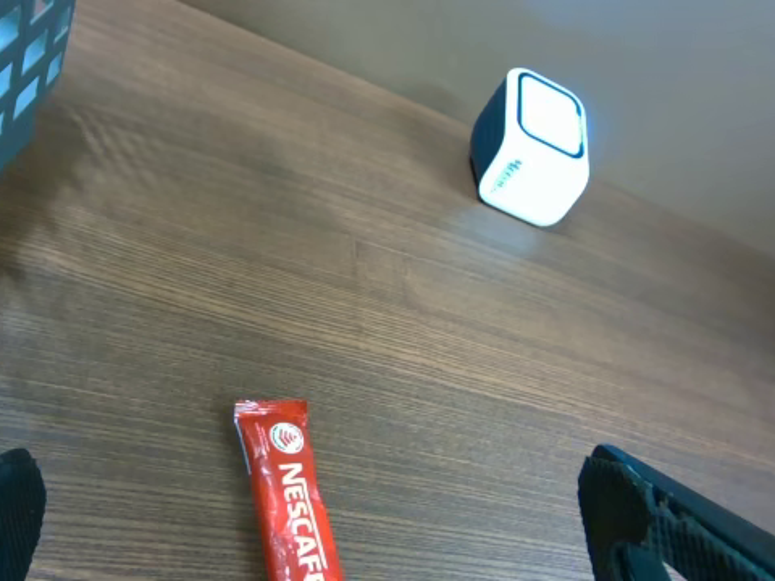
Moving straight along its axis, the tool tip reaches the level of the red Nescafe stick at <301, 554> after 5.7 cm.
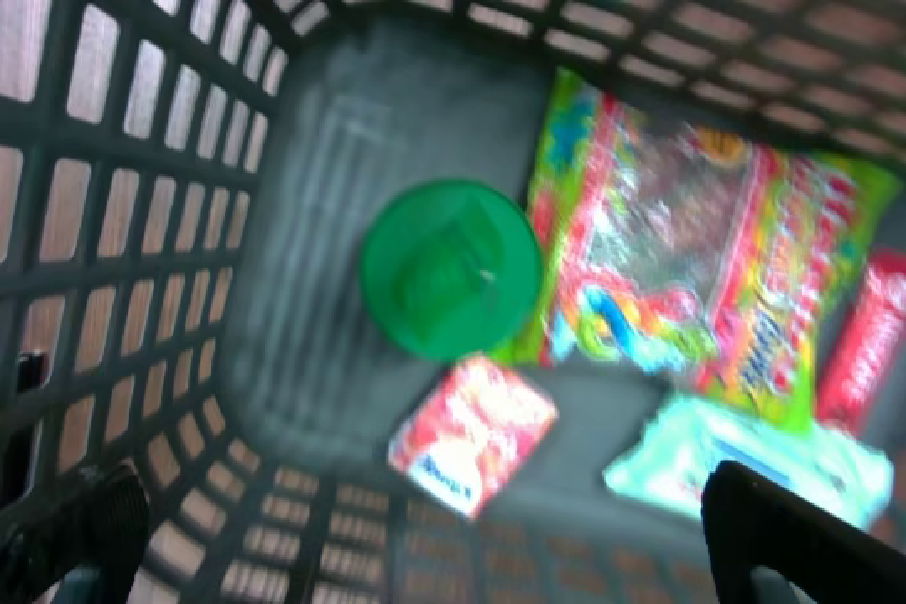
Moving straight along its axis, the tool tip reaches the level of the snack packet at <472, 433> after 13.6 cm.
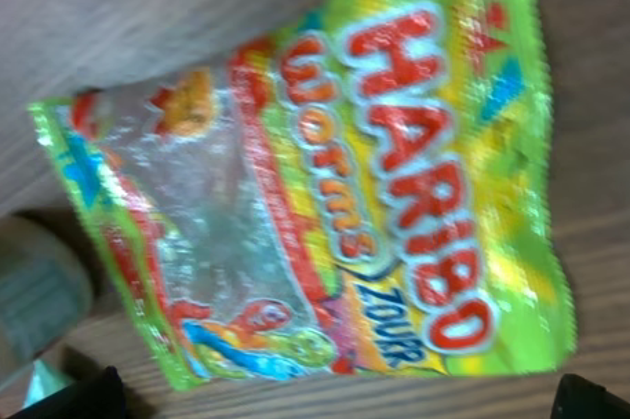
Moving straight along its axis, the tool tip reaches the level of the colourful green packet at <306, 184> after 5.6 cm.
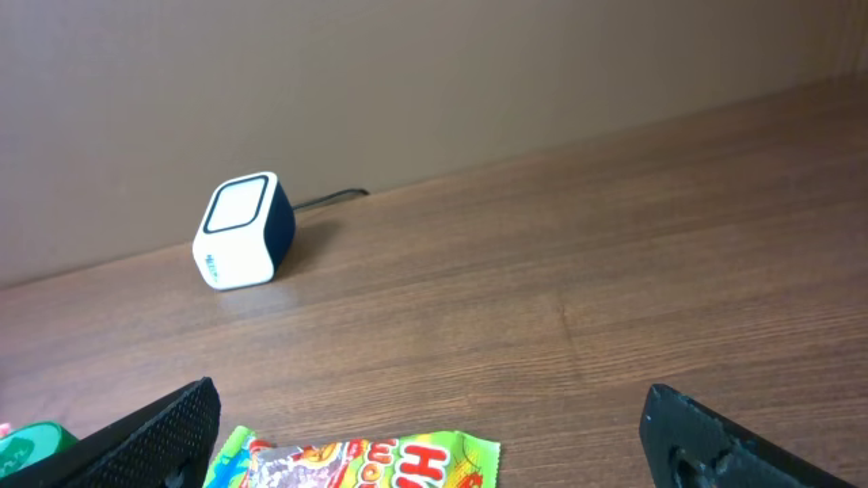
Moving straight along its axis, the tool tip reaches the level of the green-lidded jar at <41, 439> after 10.0 cm.
